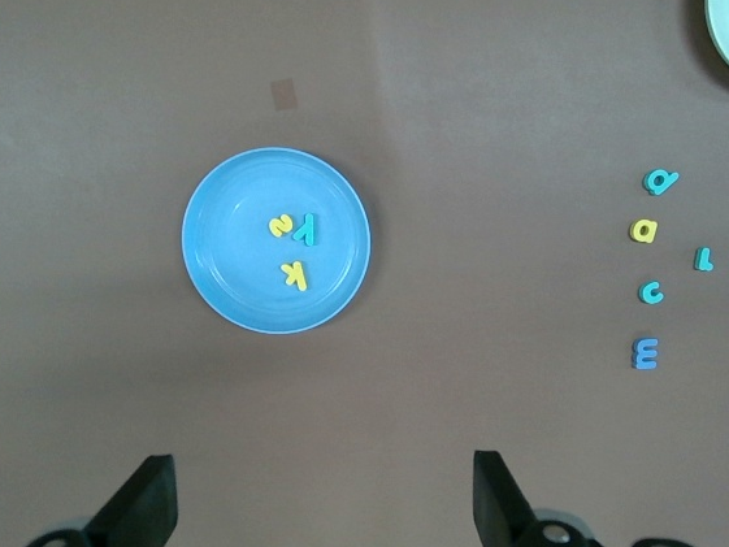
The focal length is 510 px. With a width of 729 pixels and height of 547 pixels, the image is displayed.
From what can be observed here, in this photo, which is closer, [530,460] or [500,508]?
[500,508]

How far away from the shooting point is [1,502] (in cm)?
60.3

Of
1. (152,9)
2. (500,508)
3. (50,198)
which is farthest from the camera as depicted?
(50,198)

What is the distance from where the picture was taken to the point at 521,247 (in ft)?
1.841

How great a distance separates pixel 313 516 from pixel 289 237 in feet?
1.138

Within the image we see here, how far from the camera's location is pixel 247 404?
588mm

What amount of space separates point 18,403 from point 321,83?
19.91 inches

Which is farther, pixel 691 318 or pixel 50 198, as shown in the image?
pixel 691 318

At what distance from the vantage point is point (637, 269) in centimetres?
56.9

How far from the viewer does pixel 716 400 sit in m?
0.602

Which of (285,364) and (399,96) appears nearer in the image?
(399,96)

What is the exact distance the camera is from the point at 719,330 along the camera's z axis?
0.586 metres

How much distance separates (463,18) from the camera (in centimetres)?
51.5

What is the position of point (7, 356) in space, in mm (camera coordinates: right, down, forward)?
(-411, 96, 570)

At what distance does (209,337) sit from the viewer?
0.571m

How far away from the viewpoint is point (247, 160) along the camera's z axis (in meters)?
0.521

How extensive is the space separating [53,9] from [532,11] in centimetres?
48.8

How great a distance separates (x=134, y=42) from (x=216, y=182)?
165 millimetres

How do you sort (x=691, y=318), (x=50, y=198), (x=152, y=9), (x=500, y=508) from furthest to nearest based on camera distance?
(x=691, y=318) > (x=50, y=198) > (x=152, y=9) > (x=500, y=508)

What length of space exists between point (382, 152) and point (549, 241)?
209 mm

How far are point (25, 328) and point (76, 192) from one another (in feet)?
0.553

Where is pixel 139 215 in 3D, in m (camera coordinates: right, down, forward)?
(-0.245, -0.064, 0.544)

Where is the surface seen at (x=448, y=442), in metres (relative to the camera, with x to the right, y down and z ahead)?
(0.101, 0.202, 0.604)
